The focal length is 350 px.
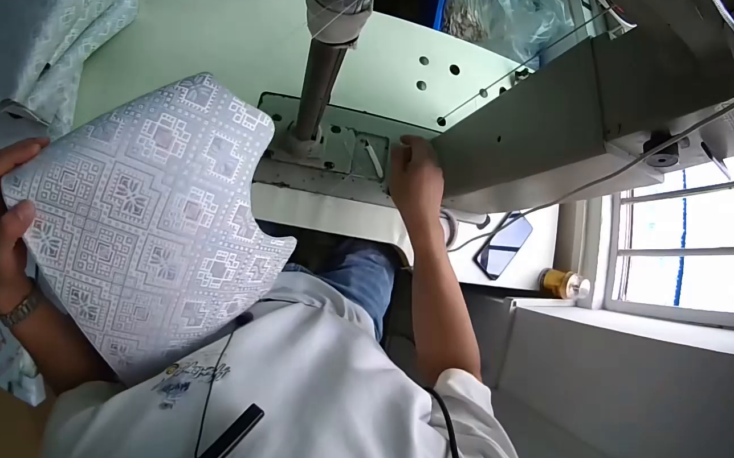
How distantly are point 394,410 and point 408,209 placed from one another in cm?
29.0

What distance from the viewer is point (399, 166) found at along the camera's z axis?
1.695ft

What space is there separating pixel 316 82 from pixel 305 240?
37.40 inches

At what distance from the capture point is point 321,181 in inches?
25.99

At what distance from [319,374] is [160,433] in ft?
0.51

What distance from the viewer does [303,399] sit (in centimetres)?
26.5

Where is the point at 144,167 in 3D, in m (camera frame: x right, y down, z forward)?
(-0.187, -0.050, 0.250)

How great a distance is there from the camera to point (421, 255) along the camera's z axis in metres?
0.48

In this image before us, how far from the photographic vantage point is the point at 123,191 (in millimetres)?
241

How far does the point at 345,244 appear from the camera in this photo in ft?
2.45

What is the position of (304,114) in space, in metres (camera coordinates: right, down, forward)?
(-0.088, -0.163, 0.477)

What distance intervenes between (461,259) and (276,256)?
451mm

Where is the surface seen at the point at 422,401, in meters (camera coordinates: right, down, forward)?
(0.056, 0.169, 0.311)

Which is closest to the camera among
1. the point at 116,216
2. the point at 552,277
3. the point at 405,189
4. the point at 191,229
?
the point at 116,216

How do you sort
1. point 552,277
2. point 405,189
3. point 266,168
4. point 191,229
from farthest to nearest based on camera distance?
point 552,277, point 266,168, point 405,189, point 191,229

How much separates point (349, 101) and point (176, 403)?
2.007 ft

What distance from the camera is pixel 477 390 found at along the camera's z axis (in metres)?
0.39

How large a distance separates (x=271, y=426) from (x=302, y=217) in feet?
1.53

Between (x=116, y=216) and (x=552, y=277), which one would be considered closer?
(x=116, y=216)

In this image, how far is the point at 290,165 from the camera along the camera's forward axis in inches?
25.11

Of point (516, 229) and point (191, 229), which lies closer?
point (191, 229)

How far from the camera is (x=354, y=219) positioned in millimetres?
689

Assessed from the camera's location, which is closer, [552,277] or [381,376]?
[381,376]
